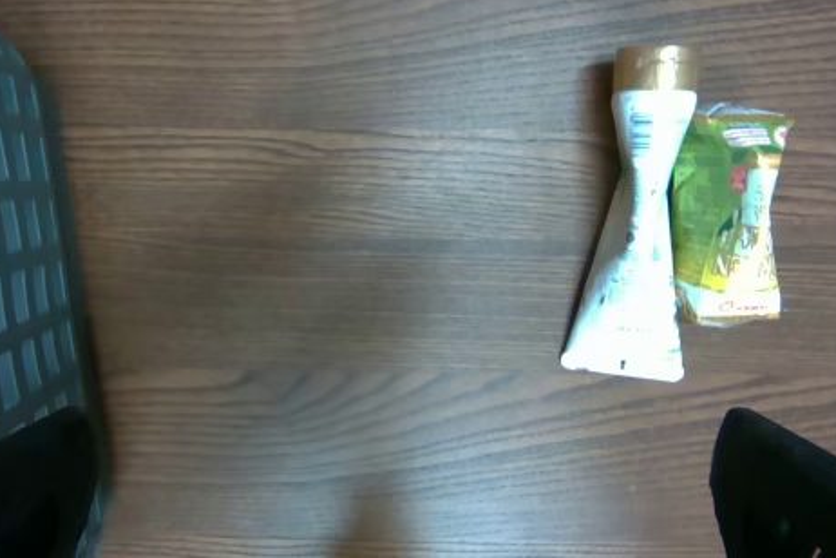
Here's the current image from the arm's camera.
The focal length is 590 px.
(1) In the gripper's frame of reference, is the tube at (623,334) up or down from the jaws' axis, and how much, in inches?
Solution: 5.9 inches down.
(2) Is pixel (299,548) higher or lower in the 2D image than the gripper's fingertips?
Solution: Lower.
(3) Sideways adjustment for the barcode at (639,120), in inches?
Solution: 5.6 inches right.
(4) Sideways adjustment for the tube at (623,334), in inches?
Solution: 5.8 inches right.
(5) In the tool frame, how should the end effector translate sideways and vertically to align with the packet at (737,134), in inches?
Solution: 7.7 inches right, 1.0 inches down.
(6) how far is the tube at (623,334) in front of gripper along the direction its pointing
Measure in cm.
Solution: 23.9 centimeters.
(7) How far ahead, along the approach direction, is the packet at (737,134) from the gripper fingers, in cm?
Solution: 25.6 centimeters.
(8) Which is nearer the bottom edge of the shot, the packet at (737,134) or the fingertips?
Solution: The fingertips.
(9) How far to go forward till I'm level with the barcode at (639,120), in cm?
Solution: 26.3 centimeters.
